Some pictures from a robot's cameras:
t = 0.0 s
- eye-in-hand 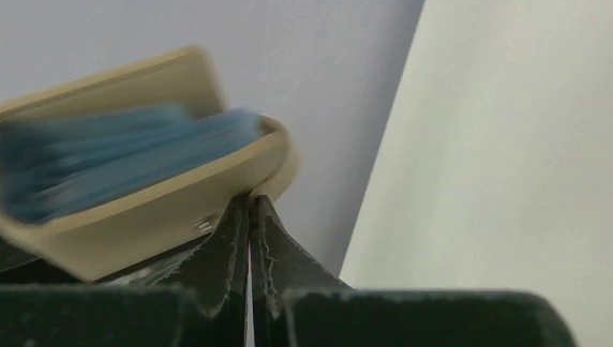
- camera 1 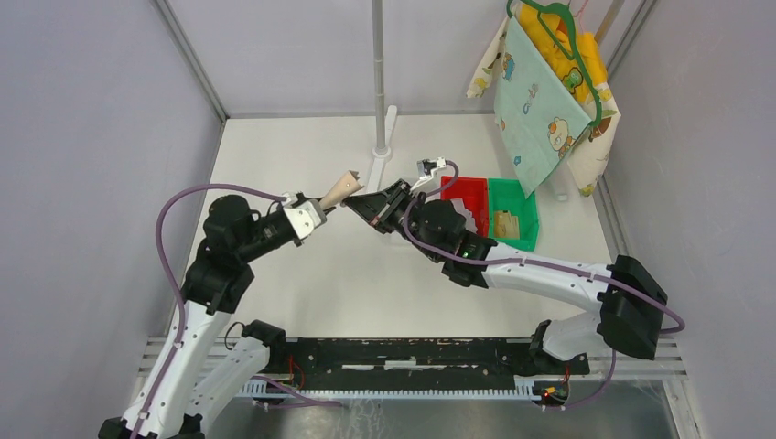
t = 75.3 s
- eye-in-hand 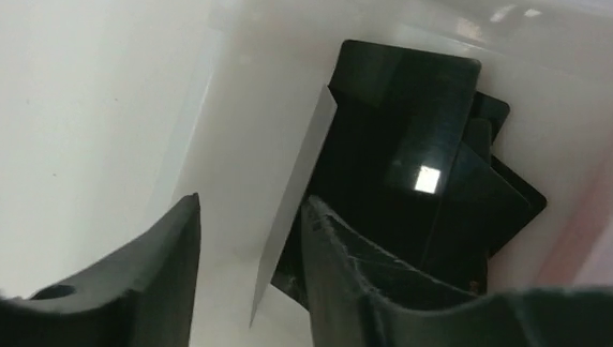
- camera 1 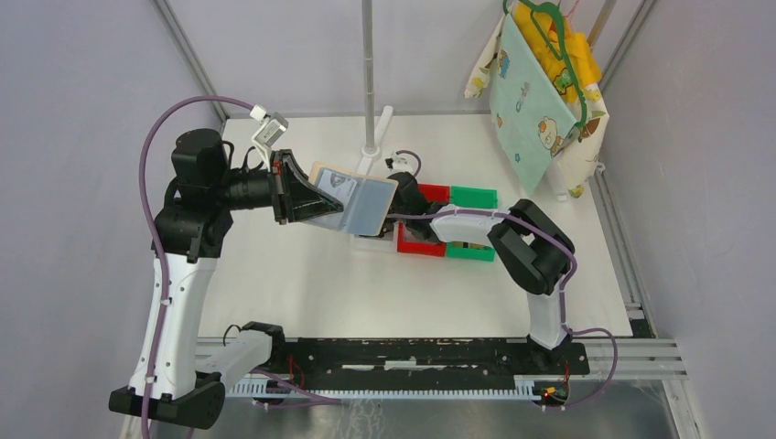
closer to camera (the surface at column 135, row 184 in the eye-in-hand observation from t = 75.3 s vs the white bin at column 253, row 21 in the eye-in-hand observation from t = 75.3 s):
the white bin at column 253, row 21 in the eye-in-hand observation from t = 75.3 s
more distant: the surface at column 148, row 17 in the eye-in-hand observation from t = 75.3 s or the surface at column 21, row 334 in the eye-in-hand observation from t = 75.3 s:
the surface at column 148, row 17 in the eye-in-hand observation from t = 75.3 s
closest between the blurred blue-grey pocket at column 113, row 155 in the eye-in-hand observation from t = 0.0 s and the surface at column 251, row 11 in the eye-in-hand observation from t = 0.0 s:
the blurred blue-grey pocket at column 113, row 155 in the eye-in-hand observation from t = 0.0 s
